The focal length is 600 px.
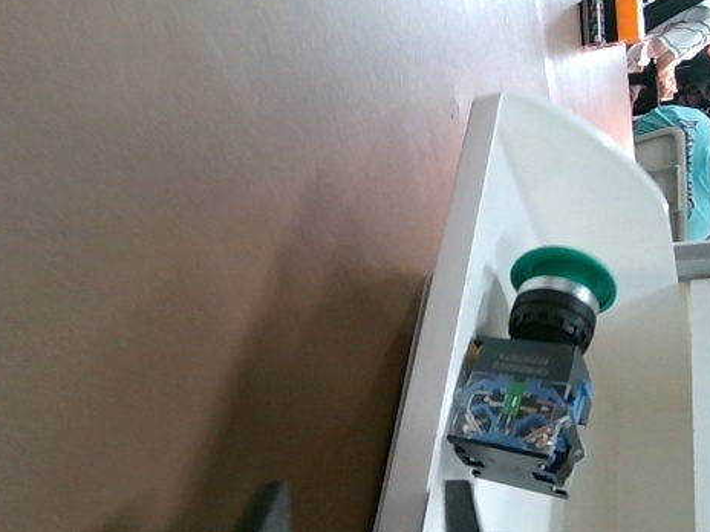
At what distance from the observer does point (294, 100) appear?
0.846 feet

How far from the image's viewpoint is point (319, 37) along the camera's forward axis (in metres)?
0.27

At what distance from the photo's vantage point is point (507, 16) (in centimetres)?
52.5

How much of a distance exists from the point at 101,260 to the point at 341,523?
0.551 feet

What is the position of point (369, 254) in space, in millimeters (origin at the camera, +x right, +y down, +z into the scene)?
(8, -6, 305)

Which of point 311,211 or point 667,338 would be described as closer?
point 311,211

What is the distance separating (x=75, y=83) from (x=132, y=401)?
0.305 ft

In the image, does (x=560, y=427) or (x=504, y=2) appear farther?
(x=504, y=2)

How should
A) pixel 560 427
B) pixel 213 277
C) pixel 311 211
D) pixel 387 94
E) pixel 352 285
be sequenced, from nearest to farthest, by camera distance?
pixel 560 427 < pixel 213 277 < pixel 311 211 < pixel 352 285 < pixel 387 94

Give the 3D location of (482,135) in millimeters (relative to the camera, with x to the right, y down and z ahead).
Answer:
(50, -51, 231)

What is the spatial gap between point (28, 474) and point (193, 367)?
0.195 feet

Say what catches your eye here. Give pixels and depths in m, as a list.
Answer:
- button (537, 360): 0.203 m
- drawer (446, 375): 0.191 m

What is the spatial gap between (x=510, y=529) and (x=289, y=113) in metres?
0.20

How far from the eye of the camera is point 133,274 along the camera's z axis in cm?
18.6

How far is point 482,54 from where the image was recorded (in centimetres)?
46.5

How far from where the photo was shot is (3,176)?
0.510 ft

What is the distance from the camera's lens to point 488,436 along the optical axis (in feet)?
0.62

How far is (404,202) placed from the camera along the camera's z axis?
1.117 feet
